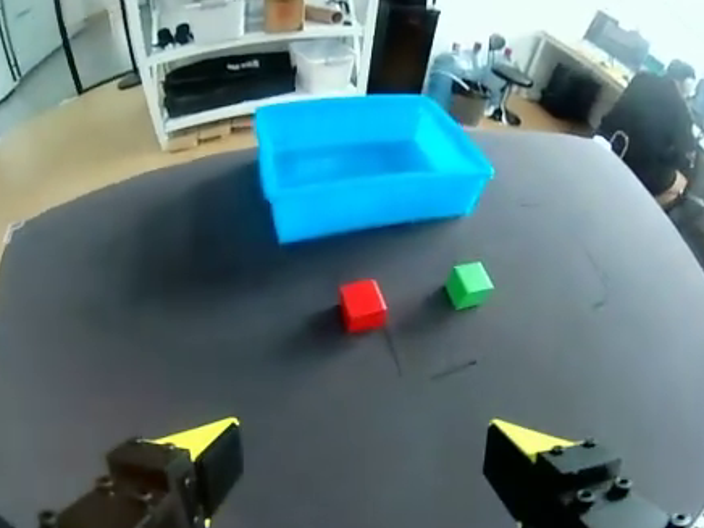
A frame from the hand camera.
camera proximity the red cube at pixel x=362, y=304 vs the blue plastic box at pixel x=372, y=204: The red cube.
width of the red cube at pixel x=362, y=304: 3.6 cm.
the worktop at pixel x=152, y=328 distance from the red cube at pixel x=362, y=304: 19.2 cm.
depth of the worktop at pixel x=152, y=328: 26.6 cm.
